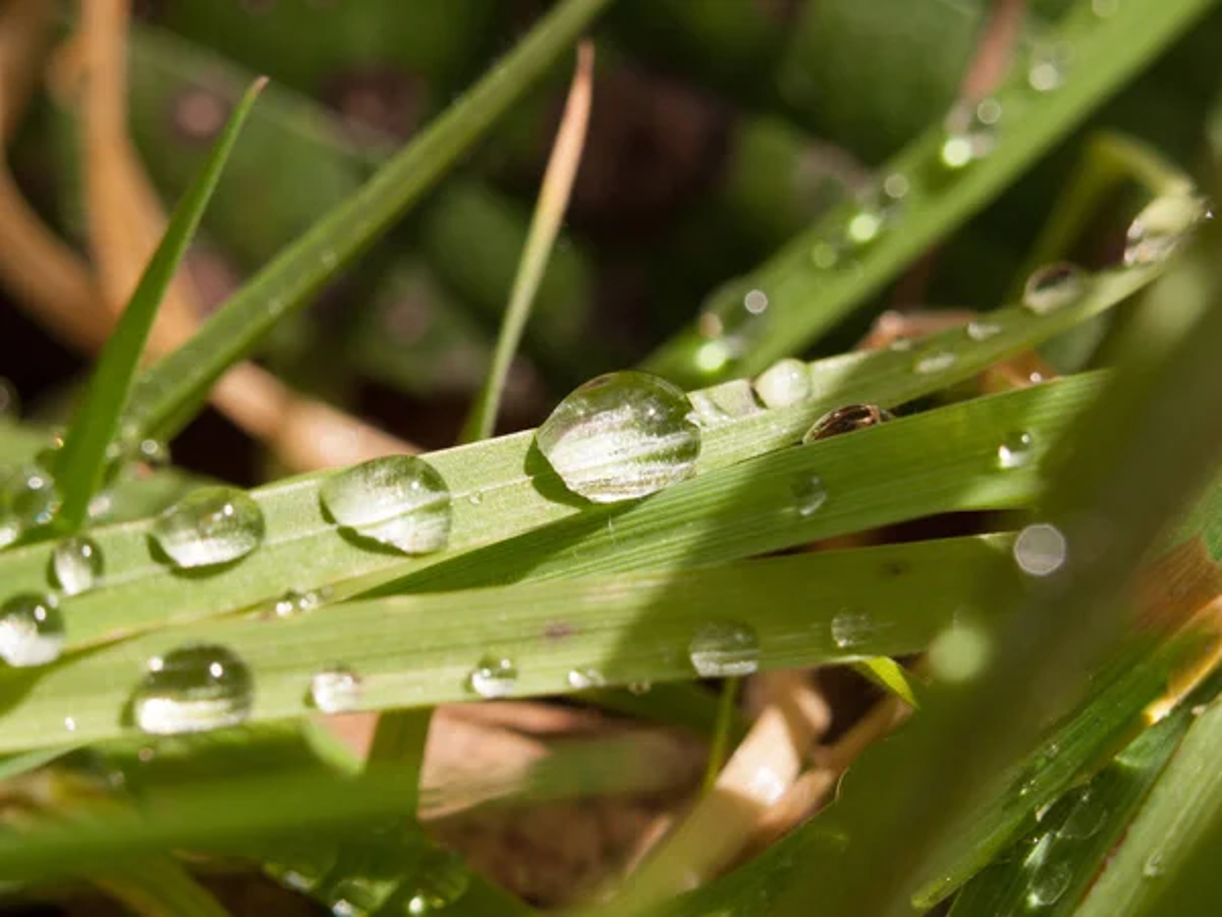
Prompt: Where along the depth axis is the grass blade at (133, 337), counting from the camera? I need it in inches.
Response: Approx. 2.0 inches

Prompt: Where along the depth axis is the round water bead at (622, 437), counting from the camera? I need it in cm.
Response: Approx. 4.9 centimetres

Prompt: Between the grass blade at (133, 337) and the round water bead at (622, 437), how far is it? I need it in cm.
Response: Approx. 1.4 centimetres

